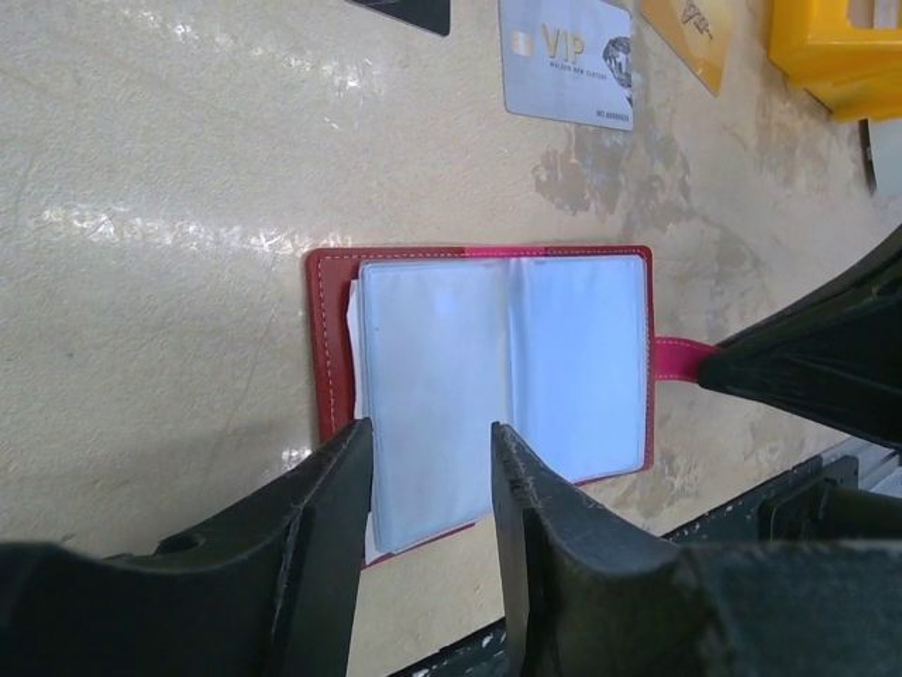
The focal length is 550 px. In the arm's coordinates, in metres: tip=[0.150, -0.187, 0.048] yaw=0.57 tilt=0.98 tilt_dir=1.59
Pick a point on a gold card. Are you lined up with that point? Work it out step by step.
Gold card: at (691, 35)
Going straight down, the gripper lands at: (370, 416)
Error right in the picture ≈ 0.198 m
Error up in the picture ≈ 0.182 m
Picture right, in the arm's axes = (cos(yaw), sin(yaw)) = (cos(0.57), sin(0.57)) = (0.842, 0.540)
Picture up, in the arm's axes = (-sin(yaw), cos(yaw)) = (-0.540, 0.842)
Move = error right · picture right + error up · picture up = 0.198 · (0.842, 0.540) + 0.182 · (-0.540, 0.842) = (0.068, 0.260) m
New position = tip + move = (0.150, -0.187) + (0.068, 0.260) = (0.218, 0.073) m
Length of the move = √(0.068² + 0.260²) = 0.269 m
Lined up (within 0.02 m)? 0.269 ≥ 0.02, so no
